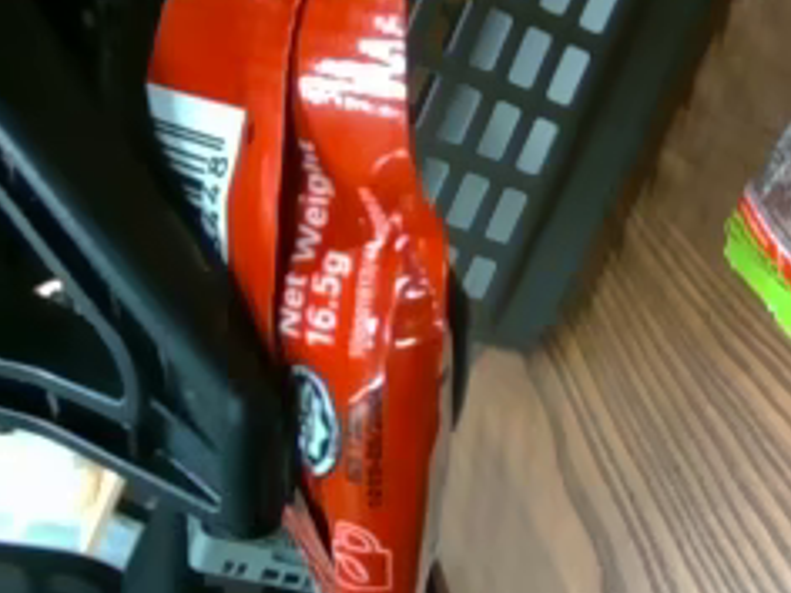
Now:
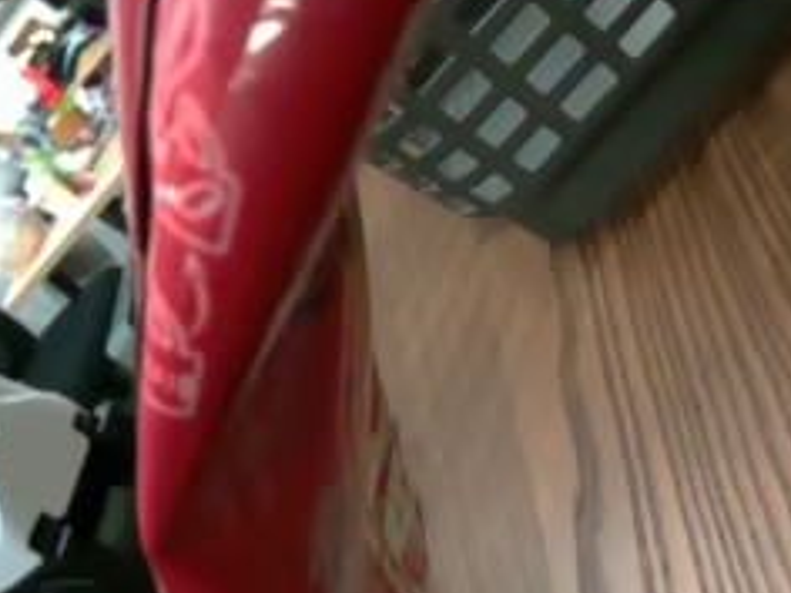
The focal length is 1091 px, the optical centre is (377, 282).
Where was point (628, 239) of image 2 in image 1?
[584, 332]
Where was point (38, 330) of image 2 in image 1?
[121, 561]
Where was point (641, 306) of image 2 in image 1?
[610, 390]
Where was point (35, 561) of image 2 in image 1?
out of view
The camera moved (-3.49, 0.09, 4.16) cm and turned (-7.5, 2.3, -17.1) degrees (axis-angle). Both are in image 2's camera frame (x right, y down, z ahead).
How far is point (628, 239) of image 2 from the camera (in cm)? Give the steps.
Match in image 1: (584, 332)
Lens distortion: small
Corrected for the turn = (584, 332) rotated by (7.5, -2.3, 17.1) degrees = (537, 243)
Disparity in x = 537 − 628 = -91 px
Pixels from centre = 537 − 377 = 160 px
Depth = (focal length × move right − pixels from centre × move ahead) / disparity = (1091 × (-3.49) − 160 × 4.16) / (-91) = (-3807.59 − 665.6) / (-91) = -4473.19 / (-91) = 49.2 cm
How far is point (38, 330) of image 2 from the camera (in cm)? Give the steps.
Match in image 1: (121, 561)
Lens distortion: small
Corrected for the turn = (121, 561) rotated by (7.5, -2.3, 17.1) degrees = (31, 325)
Disparity in x = 31 − 38 = -7 px, too small to triangulate
Estimated depth ≈ 290.8 cm
